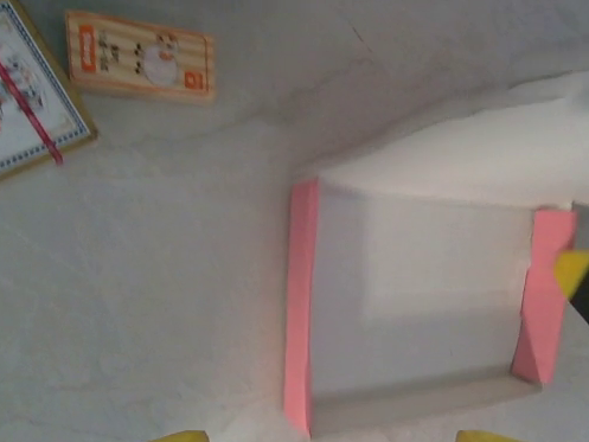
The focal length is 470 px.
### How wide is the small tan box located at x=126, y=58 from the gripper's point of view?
roughly 3.0 cm

